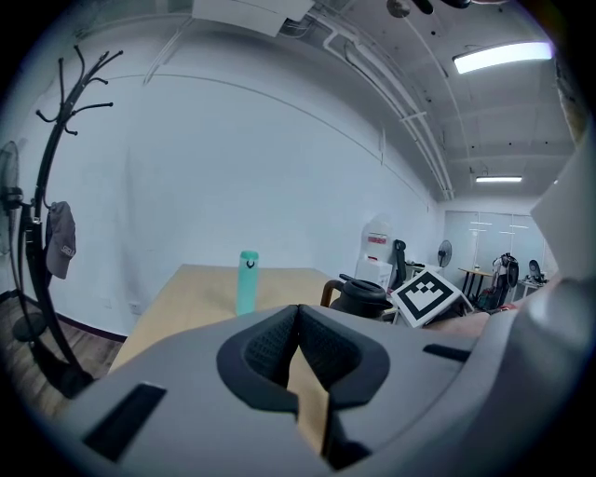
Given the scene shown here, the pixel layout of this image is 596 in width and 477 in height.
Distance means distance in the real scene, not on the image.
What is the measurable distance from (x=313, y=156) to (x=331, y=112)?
2.510 feet

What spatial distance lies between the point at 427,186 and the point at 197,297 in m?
5.068

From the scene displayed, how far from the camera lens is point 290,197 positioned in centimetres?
115.9

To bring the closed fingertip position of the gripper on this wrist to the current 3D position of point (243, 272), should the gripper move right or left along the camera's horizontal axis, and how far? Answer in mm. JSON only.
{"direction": "left", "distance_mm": 206}

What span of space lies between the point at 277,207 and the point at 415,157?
3.746 m

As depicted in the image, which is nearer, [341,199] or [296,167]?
[296,167]

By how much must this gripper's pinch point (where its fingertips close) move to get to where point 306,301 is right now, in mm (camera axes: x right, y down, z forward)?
(15, 254, 521)

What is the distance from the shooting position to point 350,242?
1.548 metres

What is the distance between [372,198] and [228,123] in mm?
1788

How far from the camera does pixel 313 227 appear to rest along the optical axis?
1.291 meters

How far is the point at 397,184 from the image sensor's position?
2.093 m

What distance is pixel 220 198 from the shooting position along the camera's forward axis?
2.946ft

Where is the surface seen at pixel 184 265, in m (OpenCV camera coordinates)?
(-0.781, 0.198, 0.777)

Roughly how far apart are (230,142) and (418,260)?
409.0cm

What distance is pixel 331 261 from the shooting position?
4.684 ft

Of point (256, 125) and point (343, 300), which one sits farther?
point (256, 125)

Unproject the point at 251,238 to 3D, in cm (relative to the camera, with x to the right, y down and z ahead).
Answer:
(-37.6, 2.0, 102.9)

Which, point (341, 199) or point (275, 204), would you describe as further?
point (341, 199)

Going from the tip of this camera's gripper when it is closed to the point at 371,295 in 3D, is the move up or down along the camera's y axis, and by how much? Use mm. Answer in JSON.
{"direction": "down", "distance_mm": 71}

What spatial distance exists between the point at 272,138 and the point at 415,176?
3286 mm

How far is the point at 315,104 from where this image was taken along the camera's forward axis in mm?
1230

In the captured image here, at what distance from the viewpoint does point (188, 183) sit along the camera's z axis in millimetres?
778

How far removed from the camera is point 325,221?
1354 mm

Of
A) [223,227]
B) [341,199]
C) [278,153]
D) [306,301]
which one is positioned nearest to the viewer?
[306,301]

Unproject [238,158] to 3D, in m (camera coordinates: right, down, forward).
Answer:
(-0.475, -0.585, 0.938)

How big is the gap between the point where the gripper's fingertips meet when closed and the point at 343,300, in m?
0.228

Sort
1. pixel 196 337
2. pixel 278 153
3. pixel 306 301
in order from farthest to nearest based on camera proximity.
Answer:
pixel 278 153
pixel 306 301
pixel 196 337
